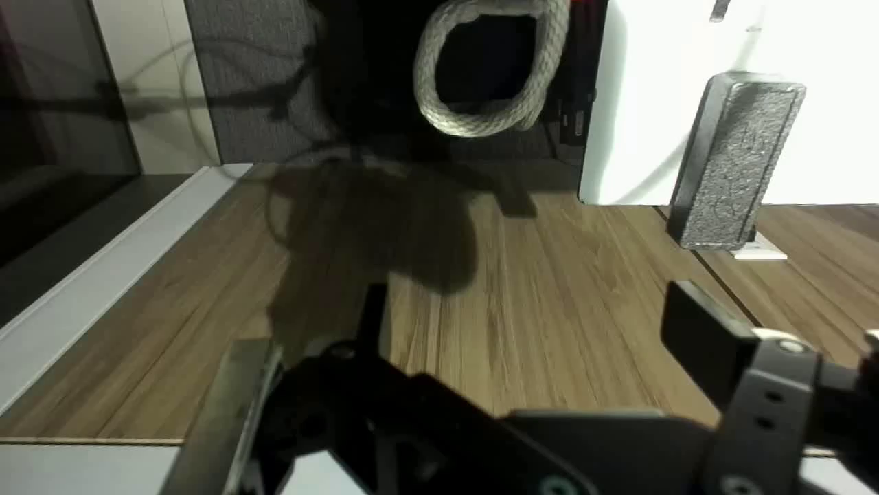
The width across the eraser works out to 6.5 cm.
The eraser is at a depth of 36.6 cm.
The estimate for the length of the eraser is 13.4 cm.
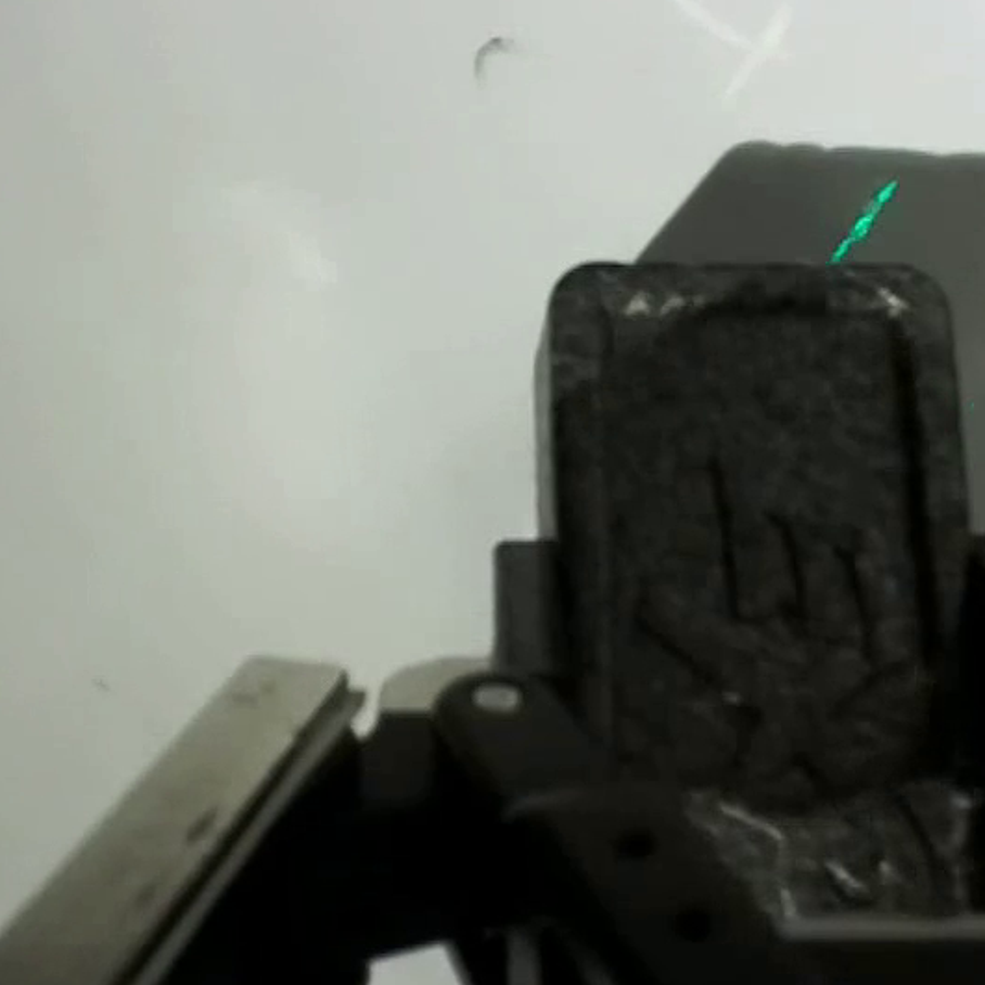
The eraser is at a depth of 15.9 cm.
